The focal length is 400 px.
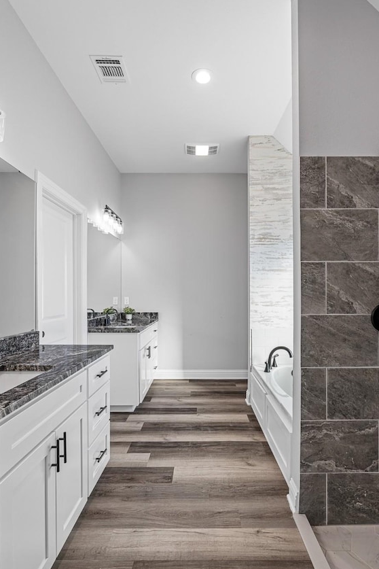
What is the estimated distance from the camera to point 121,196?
5401 millimetres

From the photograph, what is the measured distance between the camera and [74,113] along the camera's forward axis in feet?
11.0

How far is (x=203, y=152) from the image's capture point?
4.53 m

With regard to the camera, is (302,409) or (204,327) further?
(204,327)

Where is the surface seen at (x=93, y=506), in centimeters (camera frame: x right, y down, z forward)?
(-52, 121, 214)

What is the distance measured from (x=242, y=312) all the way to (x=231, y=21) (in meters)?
3.51

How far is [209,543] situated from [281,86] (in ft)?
10.2

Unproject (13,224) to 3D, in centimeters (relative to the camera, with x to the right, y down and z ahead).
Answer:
(-100, -34, 228)

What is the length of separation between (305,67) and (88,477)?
2.41 metres

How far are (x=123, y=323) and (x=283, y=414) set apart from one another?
2441 millimetres

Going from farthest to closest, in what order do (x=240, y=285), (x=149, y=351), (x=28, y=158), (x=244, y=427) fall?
(x=240, y=285)
(x=149, y=351)
(x=244, y=427)
(x=28, y=158)

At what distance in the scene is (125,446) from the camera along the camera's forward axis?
295 centimetres

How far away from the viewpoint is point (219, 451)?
284 centimetres

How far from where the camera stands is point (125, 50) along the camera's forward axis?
2.67m

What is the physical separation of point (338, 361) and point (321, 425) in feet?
1.08

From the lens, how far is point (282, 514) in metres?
2.02

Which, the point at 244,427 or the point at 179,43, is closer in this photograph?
the point at 179,43

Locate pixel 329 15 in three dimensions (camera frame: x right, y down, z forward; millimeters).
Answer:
(723, -1386, 2071)

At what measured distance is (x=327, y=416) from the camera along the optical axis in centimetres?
196

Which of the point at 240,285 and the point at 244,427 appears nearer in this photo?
the point at 244,427

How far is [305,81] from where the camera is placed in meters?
2.04

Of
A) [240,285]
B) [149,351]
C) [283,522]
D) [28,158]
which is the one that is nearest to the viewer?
[283,522]

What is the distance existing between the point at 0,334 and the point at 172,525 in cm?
133
